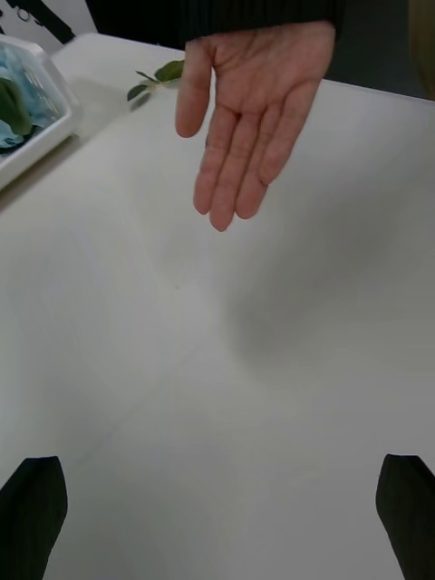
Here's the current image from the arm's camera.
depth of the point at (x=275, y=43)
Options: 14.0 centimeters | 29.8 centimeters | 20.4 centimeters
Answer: 20.4 centimeters
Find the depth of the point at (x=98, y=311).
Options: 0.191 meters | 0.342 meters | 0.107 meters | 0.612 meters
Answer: 0.342 meters
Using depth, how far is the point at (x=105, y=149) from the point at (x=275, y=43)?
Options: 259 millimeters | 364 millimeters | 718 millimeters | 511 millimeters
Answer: 364 millimeters
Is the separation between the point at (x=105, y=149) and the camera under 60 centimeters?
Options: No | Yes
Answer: Yes
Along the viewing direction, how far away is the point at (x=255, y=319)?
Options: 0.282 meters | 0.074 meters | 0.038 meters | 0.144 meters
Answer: 0.282 meters
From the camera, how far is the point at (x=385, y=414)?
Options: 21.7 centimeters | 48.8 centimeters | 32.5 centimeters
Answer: 21.7 centimeters
